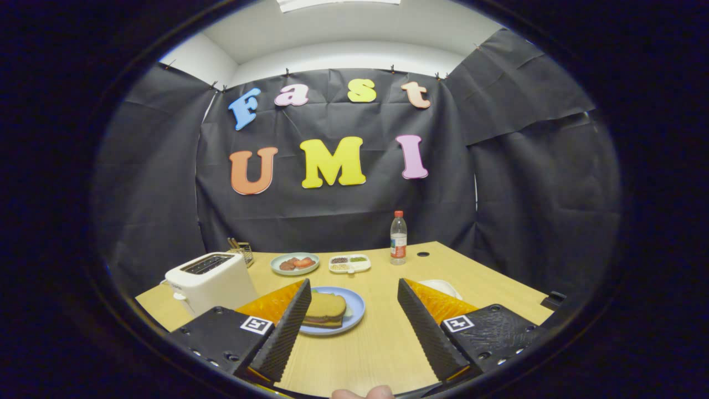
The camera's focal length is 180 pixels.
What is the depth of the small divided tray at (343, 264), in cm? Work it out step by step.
Actual size ≈ 16.2 cm
Opposite edges: (328, 264), (370, 263)
Size in pixels = √((370 − 328)² + (264 − 263)²) = 42 px
Distance = focal length × actual size ÷ size in pixels = 180 × 16.2 ÷ 42 = 69.4 cm
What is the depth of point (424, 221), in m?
1.027
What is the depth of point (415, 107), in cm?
96.5
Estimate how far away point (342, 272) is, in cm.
59.3
